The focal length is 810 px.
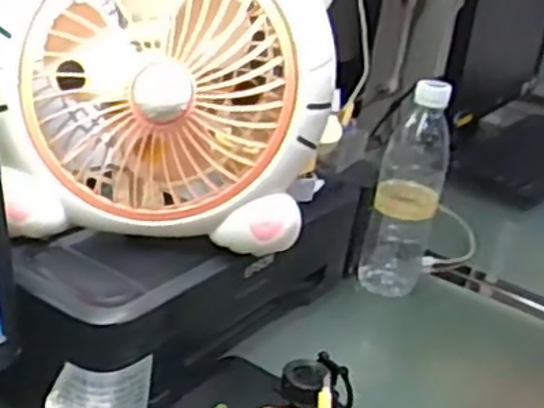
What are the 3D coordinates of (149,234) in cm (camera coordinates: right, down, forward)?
(-9.7, 2.4, 63.0)

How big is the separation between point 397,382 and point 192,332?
1.107 feet

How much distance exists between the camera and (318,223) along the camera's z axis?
830 mm

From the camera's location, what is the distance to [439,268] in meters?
1.06

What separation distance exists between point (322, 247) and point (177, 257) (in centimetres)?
24.0

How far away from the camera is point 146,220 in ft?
2.02

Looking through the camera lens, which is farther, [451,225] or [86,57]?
[451,225]

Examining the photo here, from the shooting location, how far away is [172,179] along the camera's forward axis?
609 mm

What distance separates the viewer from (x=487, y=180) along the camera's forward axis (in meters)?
1.38

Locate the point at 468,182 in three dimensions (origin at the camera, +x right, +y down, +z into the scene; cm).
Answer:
(33.0, -3.5, 142.1)

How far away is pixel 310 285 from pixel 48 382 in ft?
1.14

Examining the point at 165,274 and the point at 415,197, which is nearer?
the point at 165,274

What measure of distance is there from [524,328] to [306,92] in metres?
0.46

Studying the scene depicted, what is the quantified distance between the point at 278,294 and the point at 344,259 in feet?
0.31

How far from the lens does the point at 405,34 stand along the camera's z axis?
83.64 inches

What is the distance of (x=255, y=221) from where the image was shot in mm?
646

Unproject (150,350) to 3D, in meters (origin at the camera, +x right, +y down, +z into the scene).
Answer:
(-0.090, 0.109, 0.590)

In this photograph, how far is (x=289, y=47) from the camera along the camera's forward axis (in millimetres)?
595

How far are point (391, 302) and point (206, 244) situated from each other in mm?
348

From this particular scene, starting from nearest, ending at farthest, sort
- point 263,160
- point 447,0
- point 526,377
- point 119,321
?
1. point 119,321
2. point 263,160
3. point 526,377
4. point 447,0

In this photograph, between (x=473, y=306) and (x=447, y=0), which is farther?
(x=447, y=0)

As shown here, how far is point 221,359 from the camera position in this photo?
74.7 cm

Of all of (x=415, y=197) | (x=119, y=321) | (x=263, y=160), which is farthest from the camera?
(x=415, y=197)
